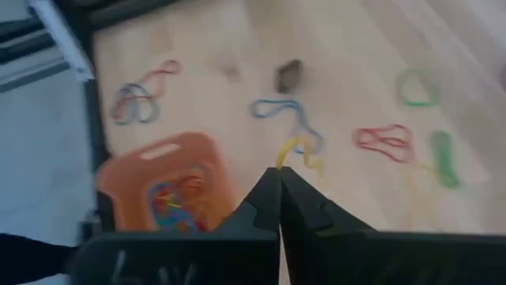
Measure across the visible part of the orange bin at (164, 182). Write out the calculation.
Real span ≈ 13.9 cm
Edges: (113, 207), (225, 172)
Apparent span = √((225 - 113)² + (207 - 172)²) = 117 px
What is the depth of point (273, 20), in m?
0.449
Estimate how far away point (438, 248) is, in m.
0.034
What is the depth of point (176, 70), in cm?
43.0
